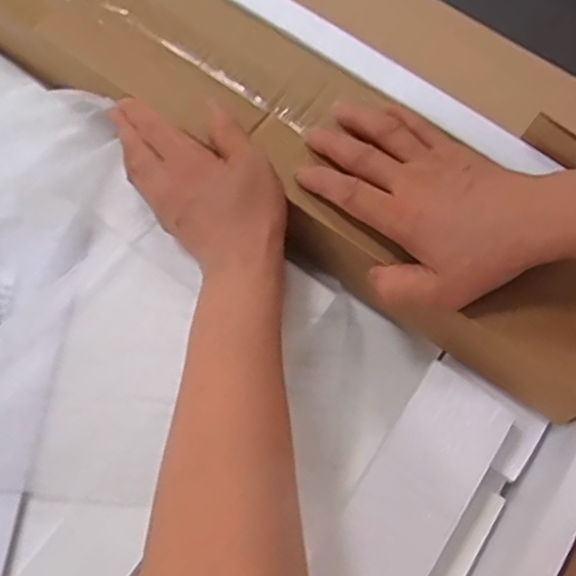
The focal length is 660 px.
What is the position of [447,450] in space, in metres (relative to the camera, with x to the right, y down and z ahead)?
(0.095, 0.094, 0.397)

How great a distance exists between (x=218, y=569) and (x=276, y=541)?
0.032 meters

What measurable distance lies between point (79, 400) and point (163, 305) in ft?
0.226

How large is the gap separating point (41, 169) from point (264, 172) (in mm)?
164

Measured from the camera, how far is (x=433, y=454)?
15.57 inches

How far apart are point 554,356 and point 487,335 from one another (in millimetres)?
39

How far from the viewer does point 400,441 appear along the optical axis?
15.74 inches

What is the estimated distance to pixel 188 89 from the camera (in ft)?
1.429

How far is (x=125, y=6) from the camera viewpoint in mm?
462

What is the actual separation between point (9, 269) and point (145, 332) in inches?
4.28

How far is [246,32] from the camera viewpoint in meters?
0.450

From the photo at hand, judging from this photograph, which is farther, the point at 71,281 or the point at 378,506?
the point at 71,281

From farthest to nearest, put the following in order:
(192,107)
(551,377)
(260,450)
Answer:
(192,107) → (551,377) → (260,450)

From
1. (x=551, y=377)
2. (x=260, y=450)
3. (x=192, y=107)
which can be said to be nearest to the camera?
(x=260, y=450)

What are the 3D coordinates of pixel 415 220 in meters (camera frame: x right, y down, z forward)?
(0.071, -0.037, 0.359)

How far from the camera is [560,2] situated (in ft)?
1.936

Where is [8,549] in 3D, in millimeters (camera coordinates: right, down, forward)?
(-154, 143, 416)

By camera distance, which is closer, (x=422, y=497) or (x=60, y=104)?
(x=422, y=497)

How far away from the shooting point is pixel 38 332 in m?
0.442

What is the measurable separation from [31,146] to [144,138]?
9.5cm

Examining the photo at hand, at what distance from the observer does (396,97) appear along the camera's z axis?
430mm

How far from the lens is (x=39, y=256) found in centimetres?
45.3

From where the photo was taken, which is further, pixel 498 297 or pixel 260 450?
pixel 498 297
